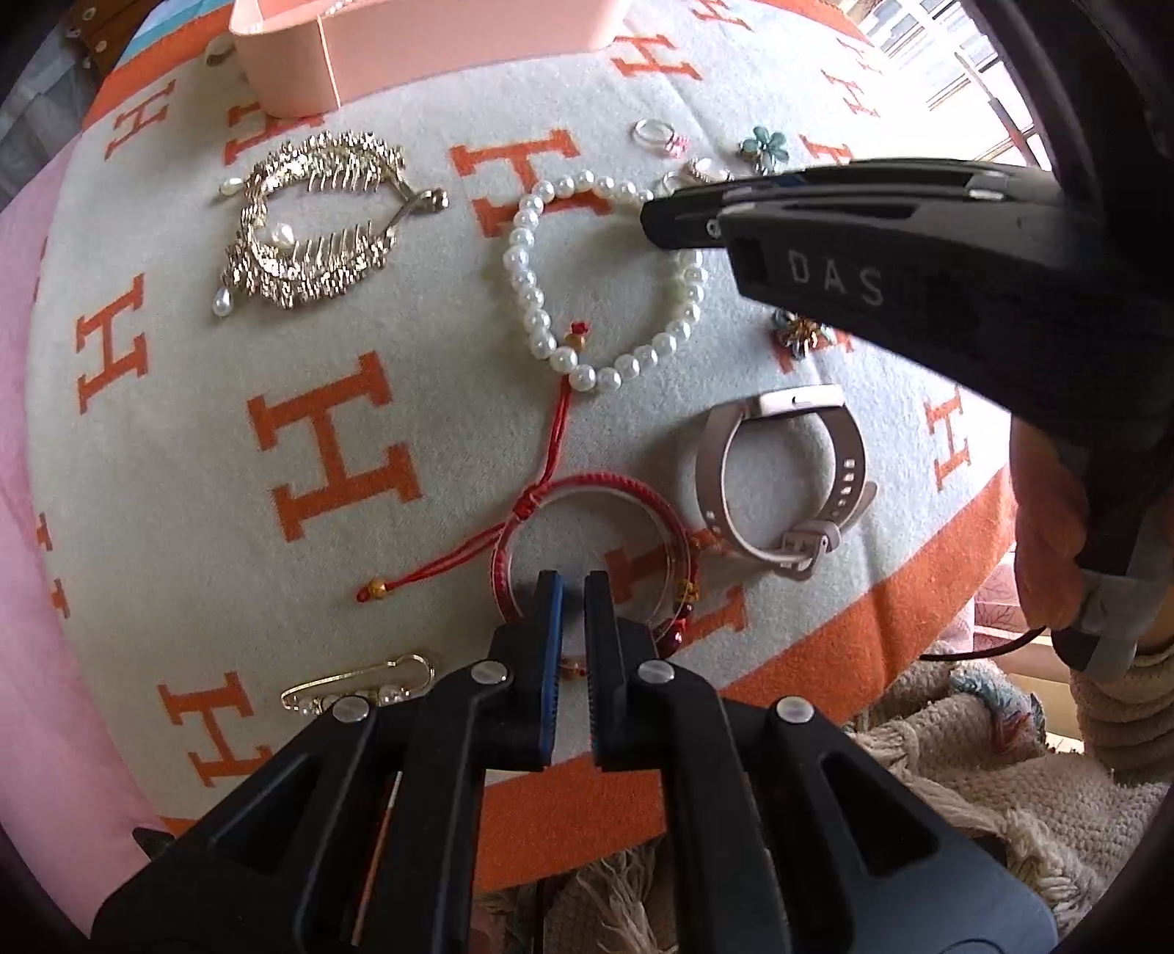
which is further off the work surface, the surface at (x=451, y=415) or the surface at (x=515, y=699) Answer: The surface at (x=515, y=699).
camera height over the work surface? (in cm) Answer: 13.0 cm.
